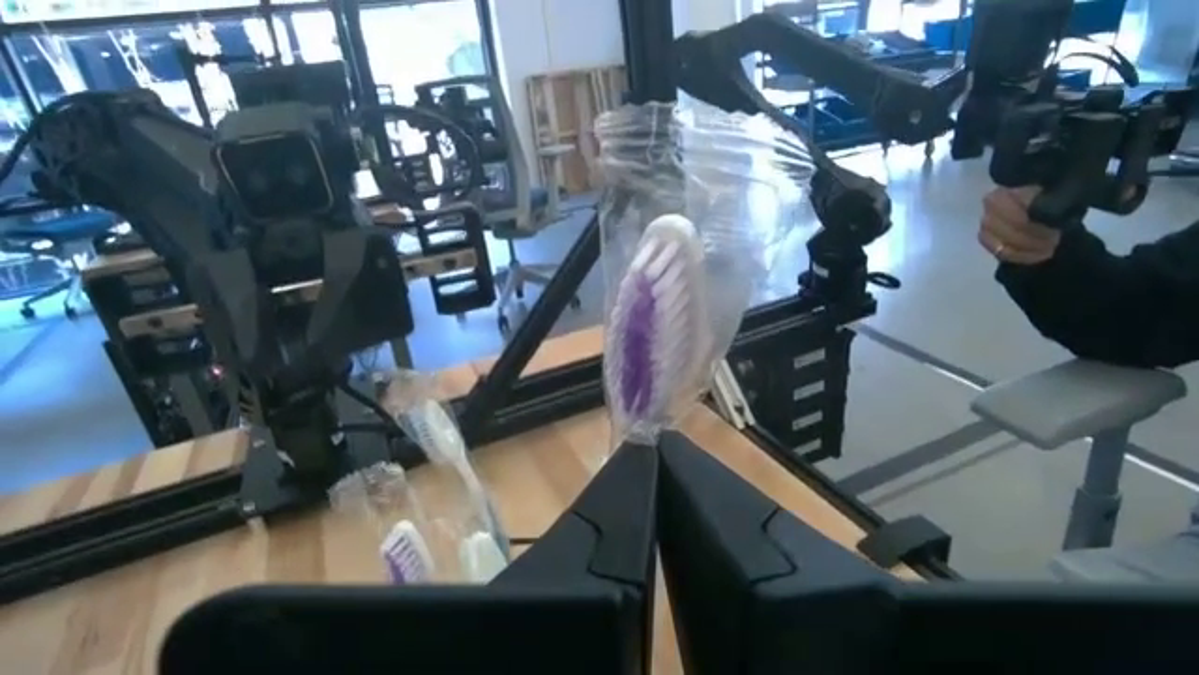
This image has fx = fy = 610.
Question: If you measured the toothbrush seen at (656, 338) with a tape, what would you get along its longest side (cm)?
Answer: 3.5

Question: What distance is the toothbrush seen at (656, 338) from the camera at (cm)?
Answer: 10.0

